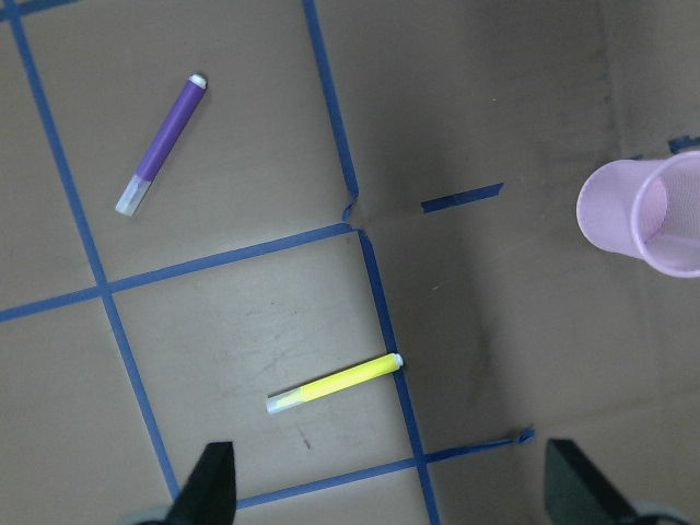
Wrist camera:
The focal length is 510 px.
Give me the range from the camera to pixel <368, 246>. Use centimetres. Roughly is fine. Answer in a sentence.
I'd say 46 cm.
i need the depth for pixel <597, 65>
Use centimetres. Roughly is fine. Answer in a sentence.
I'd estimate 43 cm.
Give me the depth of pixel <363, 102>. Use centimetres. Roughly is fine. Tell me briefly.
43 cm or so.
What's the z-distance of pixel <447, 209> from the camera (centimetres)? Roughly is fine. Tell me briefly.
Roughly 45 cm from the viewpoint.
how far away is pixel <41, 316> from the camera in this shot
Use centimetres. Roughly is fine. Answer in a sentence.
The camera is 46 cm from pixel <41, 316>.
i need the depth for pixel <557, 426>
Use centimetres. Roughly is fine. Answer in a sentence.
The depth is 49 cm.
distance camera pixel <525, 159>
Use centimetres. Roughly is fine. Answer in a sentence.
It's roughly 44 cm from the lens.
